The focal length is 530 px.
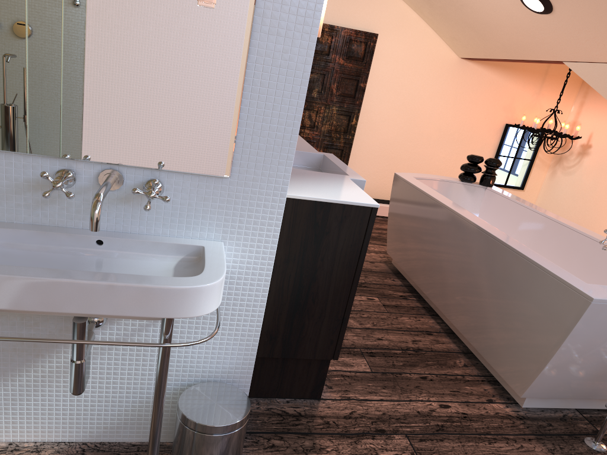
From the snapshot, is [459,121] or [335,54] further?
[459,121]

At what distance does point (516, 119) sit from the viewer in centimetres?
524

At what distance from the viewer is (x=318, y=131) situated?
486 cm

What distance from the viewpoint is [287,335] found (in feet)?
6.50

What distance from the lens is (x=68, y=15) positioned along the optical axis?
3.96 feet

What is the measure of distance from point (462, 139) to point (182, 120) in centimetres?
438

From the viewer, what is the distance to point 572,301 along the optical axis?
196 cm

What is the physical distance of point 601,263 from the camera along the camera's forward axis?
2.73 meters

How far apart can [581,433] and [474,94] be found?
3651 mm

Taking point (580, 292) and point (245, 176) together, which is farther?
point (580, 292)

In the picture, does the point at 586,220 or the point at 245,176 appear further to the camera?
the point at 586,220

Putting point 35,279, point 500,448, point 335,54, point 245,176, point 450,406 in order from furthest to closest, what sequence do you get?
point 335,54
point 450,406
point 500,448
point 245,176
point 35,279

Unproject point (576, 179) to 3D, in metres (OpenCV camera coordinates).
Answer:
(2.65, -0.67, 5.11)

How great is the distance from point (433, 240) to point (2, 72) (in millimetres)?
2391

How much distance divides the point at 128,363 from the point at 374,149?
154 inches

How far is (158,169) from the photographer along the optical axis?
1.39 metres

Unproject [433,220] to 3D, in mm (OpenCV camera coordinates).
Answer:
(768, -168, 3101)

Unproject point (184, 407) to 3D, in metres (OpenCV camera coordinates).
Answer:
(-0.35, 0.47, 1.54)

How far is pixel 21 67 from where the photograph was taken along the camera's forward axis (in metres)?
1.23

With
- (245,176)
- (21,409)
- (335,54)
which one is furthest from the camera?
(335,54)

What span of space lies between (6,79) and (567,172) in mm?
5222

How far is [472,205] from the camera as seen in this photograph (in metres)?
3.88

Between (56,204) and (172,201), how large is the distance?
296 mm
